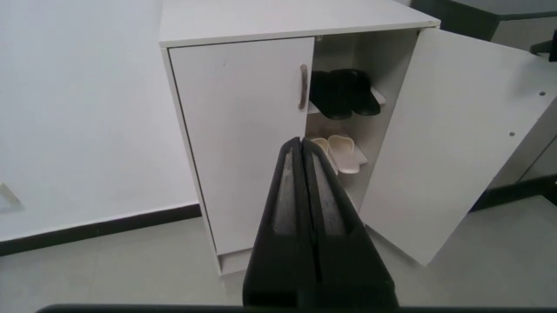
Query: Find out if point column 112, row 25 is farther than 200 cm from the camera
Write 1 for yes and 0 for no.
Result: 0
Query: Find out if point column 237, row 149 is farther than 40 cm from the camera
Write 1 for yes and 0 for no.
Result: 1
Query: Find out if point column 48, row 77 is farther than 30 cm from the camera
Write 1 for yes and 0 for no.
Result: 1
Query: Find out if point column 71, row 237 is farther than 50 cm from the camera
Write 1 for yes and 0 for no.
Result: 1
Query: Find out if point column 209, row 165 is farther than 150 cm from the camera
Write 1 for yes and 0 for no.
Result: 0
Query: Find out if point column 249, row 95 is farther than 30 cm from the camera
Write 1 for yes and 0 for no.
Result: 1
